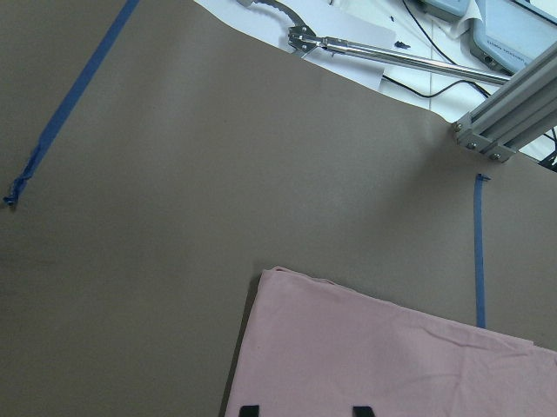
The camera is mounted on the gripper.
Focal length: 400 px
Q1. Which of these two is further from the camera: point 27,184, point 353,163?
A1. point 353,163

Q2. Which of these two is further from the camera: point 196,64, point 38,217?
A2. point 196,64

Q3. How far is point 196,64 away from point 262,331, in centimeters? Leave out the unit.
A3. 25.3

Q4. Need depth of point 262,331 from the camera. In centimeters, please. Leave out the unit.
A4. 30.1

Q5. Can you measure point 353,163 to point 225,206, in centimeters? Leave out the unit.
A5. 14.0

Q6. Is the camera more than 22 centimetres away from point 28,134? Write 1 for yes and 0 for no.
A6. 1

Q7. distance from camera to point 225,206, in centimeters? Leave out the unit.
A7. 33.5

